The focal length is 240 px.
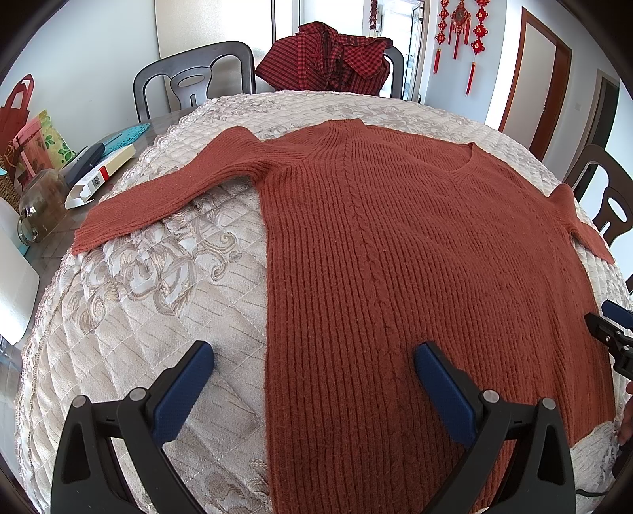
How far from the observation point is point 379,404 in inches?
3.52

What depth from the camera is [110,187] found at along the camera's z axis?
0.750ft

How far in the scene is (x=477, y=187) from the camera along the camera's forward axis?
20.1cm

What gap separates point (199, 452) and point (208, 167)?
8.06 inches

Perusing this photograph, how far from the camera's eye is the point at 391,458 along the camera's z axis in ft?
0.25

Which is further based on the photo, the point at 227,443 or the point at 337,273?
the point at 337,273

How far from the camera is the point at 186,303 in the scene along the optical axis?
127 mm

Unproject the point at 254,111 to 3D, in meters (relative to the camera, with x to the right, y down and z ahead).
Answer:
(-0.100, -0.280, 0.350)

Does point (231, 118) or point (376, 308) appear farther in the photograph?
point (231, 118)

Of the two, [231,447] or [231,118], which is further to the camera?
[231,118]

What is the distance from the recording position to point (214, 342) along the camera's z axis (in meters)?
0.11

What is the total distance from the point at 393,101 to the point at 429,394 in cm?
57.9

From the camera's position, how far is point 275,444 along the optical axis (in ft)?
0.26

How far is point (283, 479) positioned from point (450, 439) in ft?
0.24

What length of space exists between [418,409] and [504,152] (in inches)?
19.90

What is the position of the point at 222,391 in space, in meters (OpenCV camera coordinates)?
(-0.042, 0.056, 0.099)

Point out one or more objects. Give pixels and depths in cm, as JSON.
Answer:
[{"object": "quilted table cover", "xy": [158, 316], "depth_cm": 12.1}]

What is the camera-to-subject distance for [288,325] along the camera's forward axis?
0.11m
